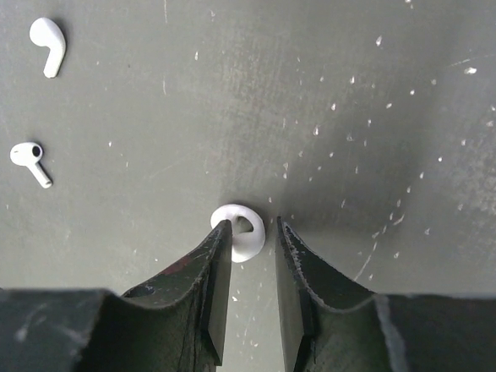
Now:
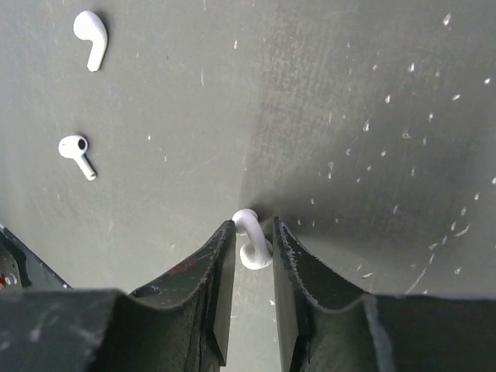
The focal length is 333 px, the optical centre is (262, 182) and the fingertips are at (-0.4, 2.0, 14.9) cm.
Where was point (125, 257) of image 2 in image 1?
[83, 265]
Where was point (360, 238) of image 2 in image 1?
[313, 231]
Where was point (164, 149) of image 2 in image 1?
[125, 154]
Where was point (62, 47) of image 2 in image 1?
[15, 52]
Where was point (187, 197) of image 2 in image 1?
[149, 201]
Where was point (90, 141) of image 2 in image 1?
[46, 148]
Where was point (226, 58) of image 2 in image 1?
[188, 68]
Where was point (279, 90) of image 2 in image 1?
[237, 98]
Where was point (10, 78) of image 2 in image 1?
out of view
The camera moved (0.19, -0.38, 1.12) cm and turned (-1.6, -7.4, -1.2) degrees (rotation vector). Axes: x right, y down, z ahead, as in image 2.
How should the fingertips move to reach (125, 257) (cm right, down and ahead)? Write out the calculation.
Match in image 1: (83, 265)
Lens distortion: small, but there's too little parallax to triangulate reliably
Depth ≈ 24.2 cm
Right of the camera ≈ -10.1 cm
Down from the camera ≈ 5.5 cm
Offset = (right, down, depth) − fingertips = (-10.1, 5.5, 24.2) − (-0.4, 2.0, 14.9) = (-9.7, 3.5, 9.3) cm
Would the fingertips close on that exact spot? no
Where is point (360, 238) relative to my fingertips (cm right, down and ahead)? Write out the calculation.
Match in image 1: (313, 231)
Lens distortion: small
With the camera's turn undone = (313, 231) rotated by (1.6, 7.4, 1.2) degrees = (357, 224)
Disparity in y = 224 − 238 = -14 px
Pixels from centre = 224 − 182 = 42 px
Depth = (focal length × move down − pixels from centre × move ahead) ÷ disparity = (333 × (-0.38) − 42 × 1.12) ÷ (-14) = (-126.54 − 47.04) ÷ (-14) = -173.58 ÷ (-14) = 12.4 cm
Right of the camera = (x − centre x) × depth ÷ focal length = (360 − 262) × 12.4 ÷ 333 = 3.6 cm
Down from the camera = (y − centre y) × depth ÷ focal length = (238 − 182) × 12.4 ÷ 333 = 2.1 cm
Offset = (right, down, depth) − fingertips = (3.6, 2.1, 12.4) − (-0.4, 2.0, 14.9) = (4.0, 0.1, -2.5) cm
Would the fingertips close on that exact spot? no
